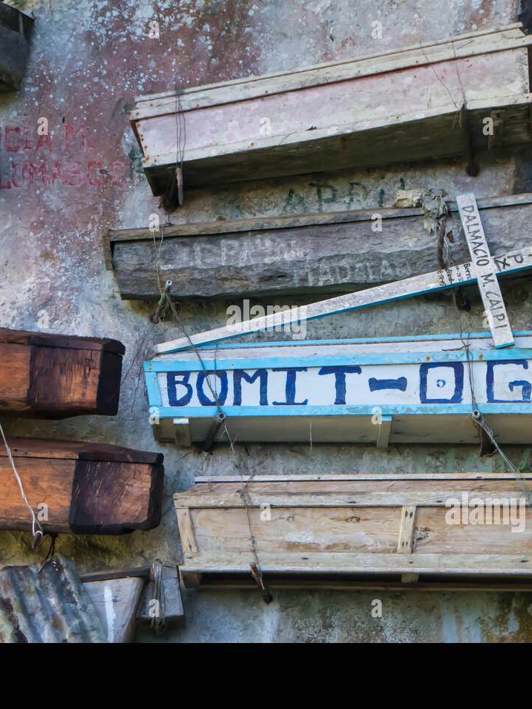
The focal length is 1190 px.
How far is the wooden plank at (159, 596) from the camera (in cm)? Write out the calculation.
Endpoints: (173, 566), (158, 633)
Physical size ≈ 33.2 cm
Apparent size = √((173 − 158)² + (633 − 566)²) = 69 px
Depth = focal length × physical size ÷ apparent size = 1190 × 33.2 ÷ 69 = 572.6 cm
